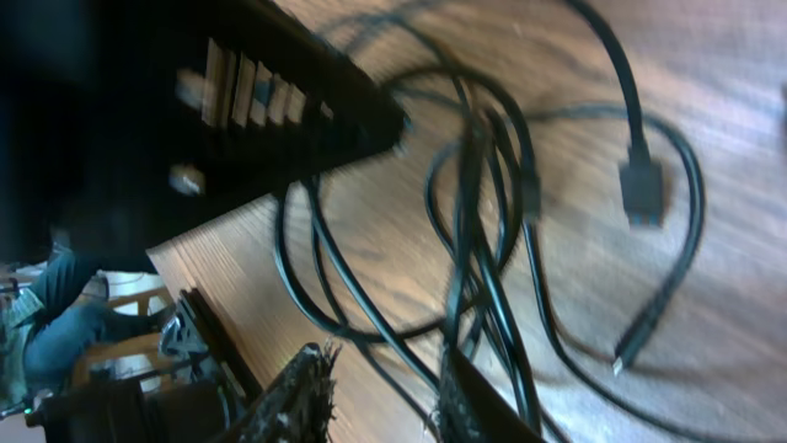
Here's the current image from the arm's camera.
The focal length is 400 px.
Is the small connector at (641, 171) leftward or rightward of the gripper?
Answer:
Right, that's it.
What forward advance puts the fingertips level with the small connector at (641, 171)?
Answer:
It's 9.1 centimeters.
